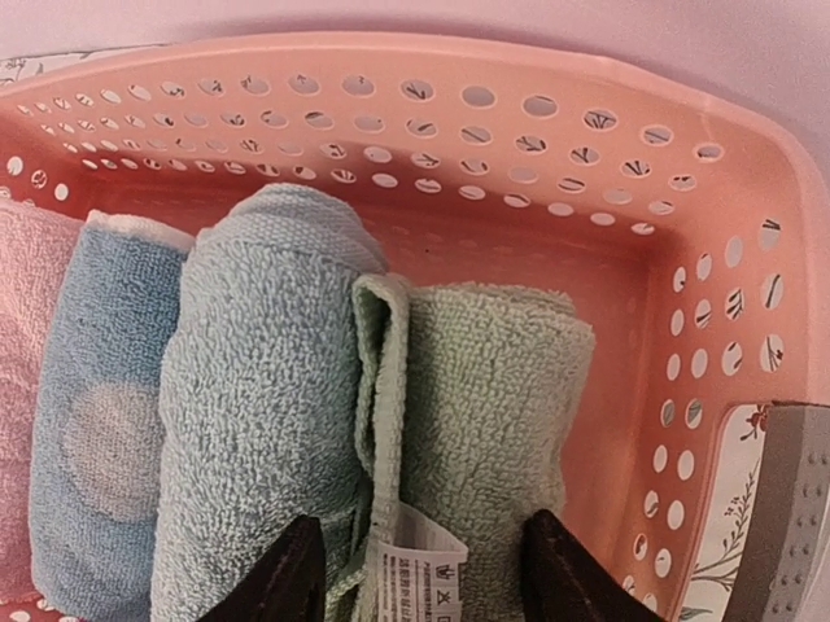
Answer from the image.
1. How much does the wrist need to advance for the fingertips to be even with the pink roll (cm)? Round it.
5cm
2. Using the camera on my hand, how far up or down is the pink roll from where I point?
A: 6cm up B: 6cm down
A
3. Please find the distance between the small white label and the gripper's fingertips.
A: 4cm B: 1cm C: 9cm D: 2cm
D
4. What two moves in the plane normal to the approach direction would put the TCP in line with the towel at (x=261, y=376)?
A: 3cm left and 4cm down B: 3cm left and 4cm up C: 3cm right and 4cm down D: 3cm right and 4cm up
B
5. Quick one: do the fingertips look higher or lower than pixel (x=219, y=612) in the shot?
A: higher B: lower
A
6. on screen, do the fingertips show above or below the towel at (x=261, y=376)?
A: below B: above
A
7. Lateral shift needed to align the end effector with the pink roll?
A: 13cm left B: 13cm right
A
